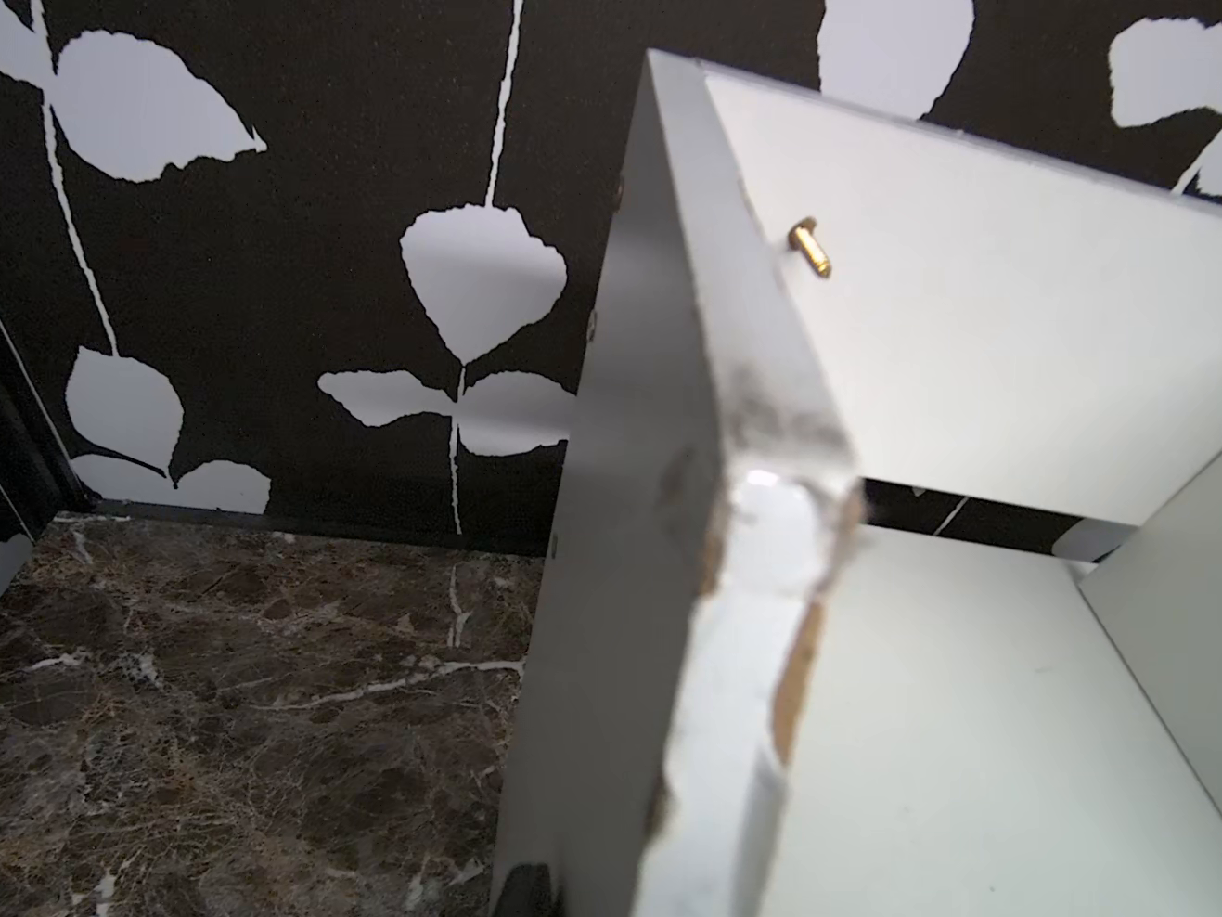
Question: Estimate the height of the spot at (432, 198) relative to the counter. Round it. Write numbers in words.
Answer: Nine inches.

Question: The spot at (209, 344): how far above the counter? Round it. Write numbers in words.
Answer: Five inches.

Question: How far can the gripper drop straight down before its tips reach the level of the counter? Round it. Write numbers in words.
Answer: Eleven inches.

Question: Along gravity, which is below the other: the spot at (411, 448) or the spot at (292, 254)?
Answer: The spot at (411, 448).

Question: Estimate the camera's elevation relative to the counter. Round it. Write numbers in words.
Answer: Fifteen inches.

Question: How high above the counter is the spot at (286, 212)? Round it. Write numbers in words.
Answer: Nine inches.

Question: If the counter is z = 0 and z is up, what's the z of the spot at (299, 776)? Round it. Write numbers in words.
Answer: Zero inches.

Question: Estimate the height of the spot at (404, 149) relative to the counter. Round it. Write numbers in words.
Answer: Ten inches.

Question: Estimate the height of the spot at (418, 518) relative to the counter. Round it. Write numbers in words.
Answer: Zero inches.

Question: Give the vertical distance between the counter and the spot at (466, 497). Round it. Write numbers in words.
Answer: One inch.

